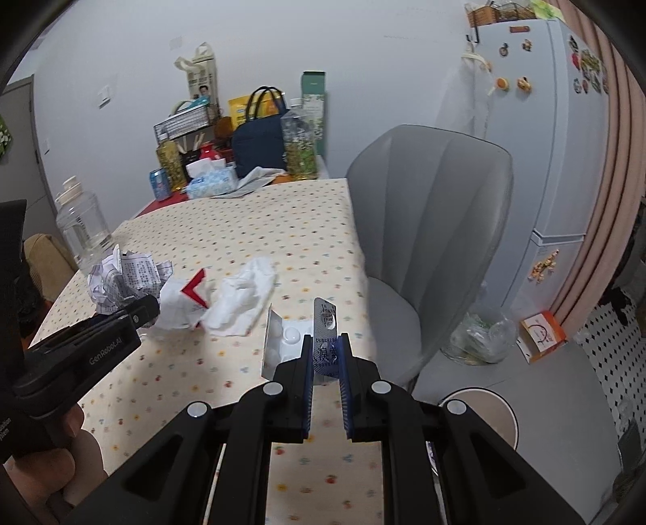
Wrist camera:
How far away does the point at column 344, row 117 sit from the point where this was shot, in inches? Close to 34.6 in.
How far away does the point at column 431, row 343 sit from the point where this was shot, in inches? Close to 20.2 in.
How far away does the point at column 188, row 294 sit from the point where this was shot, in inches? Close to 10.5 in.
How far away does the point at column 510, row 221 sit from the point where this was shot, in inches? Close to 31.0 in.
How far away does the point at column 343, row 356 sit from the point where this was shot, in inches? Close to 4.0 in.
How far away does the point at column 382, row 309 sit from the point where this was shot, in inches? Close to 25.8 in.
